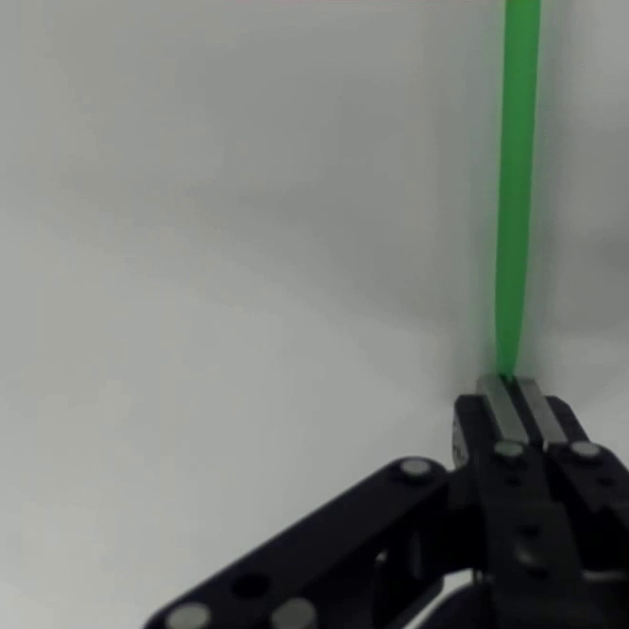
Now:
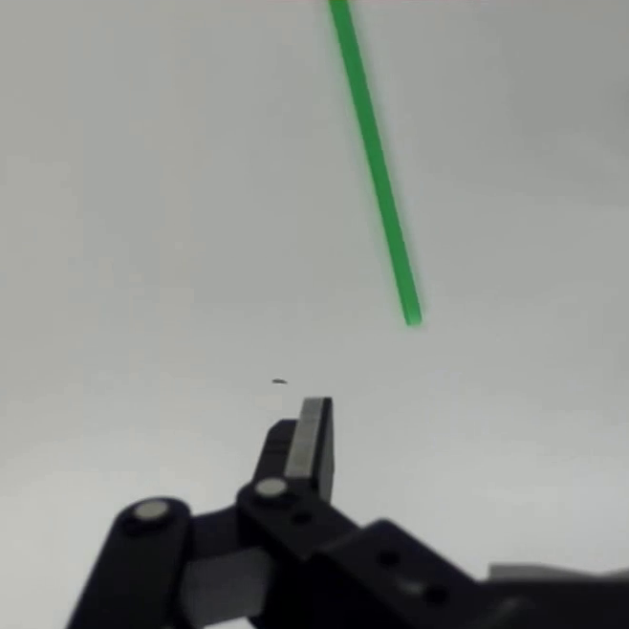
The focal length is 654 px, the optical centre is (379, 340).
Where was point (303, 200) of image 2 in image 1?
[338, 435]
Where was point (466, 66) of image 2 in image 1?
out of view
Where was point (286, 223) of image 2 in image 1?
[298, 464]
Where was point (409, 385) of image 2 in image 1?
out of view
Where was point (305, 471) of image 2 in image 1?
on the gripper
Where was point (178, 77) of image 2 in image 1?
[197, 191]
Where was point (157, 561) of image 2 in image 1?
on the gripper
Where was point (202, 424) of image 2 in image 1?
out of view
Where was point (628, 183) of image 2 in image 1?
out of view
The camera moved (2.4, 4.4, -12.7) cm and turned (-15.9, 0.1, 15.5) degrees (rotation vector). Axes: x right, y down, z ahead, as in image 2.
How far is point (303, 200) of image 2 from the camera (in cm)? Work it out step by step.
Same point in image 1: (338, 435)
Lens distortion: small
Without the rotation = (338, 435) rotated by (15.9, -0.1, -15.5) degrees = (339, 262)
Shift in y = 262 − 200 = 62 px
Pixels from centre = 262 − 340 = -78 px
Depth = (focal length × move down − pixels from centre × move ahead) ÷ shift = (654 × 4.4 − (-78) × (-12.7)) ÷ 62 = (2877.6 − 990.6) ÷ 62 = 1887 ÷ 62 = 30.4 cm
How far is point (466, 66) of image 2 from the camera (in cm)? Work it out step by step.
Same point in image 1: out of view, so can't triangulate
Estimated depth ≈ 27.8 cm
